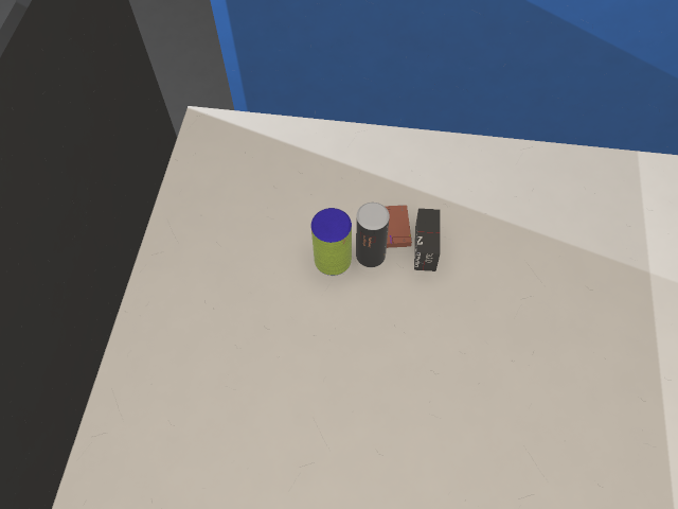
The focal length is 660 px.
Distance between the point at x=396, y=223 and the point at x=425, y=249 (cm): 10 centimeters
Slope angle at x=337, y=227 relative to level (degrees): 0 deg
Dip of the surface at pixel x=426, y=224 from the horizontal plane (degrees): 0 deg
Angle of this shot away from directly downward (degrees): 30 deg
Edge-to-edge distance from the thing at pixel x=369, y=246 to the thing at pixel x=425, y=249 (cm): 5 centimeters
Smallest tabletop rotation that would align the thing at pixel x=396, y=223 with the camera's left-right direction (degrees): 87 deg
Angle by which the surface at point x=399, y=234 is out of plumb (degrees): 90 deg
